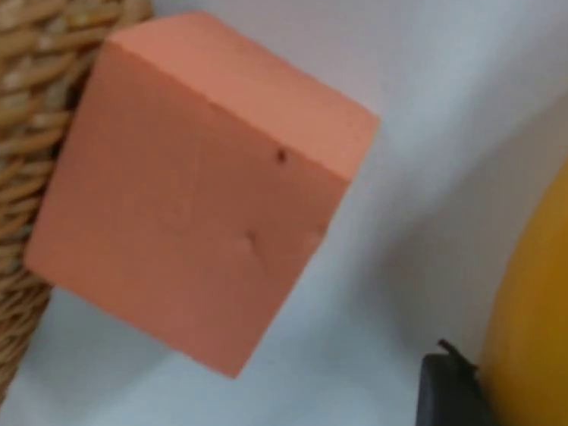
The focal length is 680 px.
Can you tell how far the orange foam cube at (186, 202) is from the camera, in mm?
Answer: About 82 millimetres.
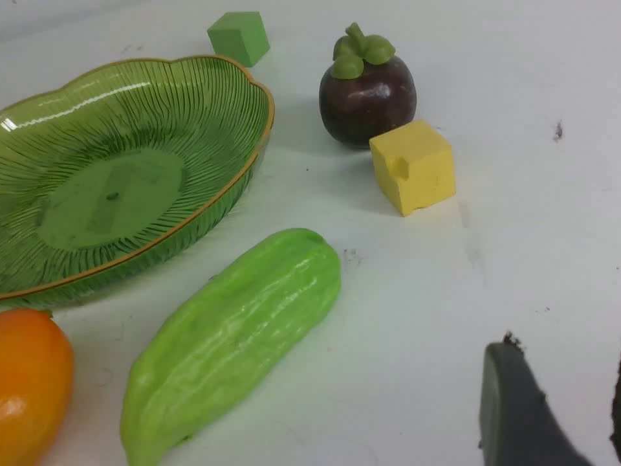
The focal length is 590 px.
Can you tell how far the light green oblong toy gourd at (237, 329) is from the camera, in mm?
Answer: About 245 millimetres.
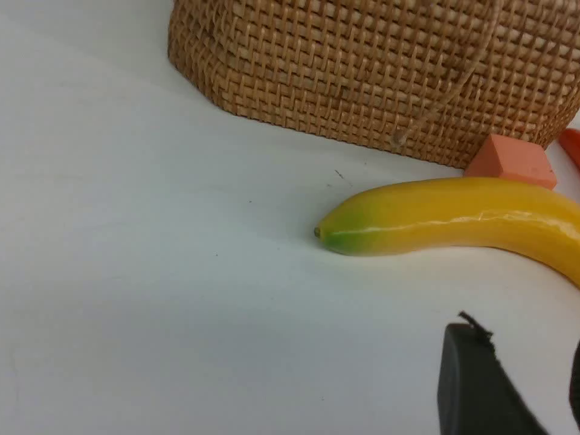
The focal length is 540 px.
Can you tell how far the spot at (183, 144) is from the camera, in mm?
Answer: About 297 millimetres.
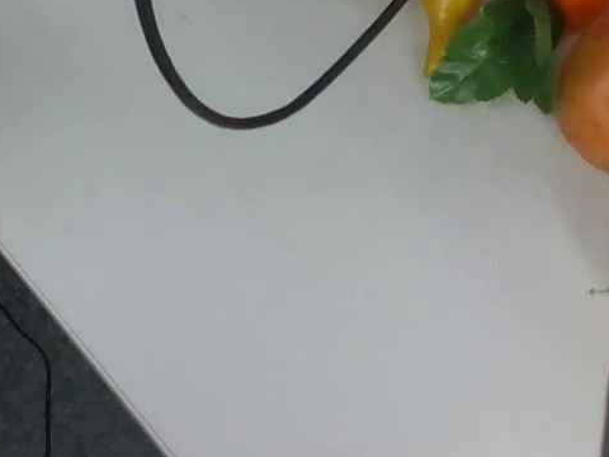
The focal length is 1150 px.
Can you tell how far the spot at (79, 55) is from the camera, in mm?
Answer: About 579 millimetres.
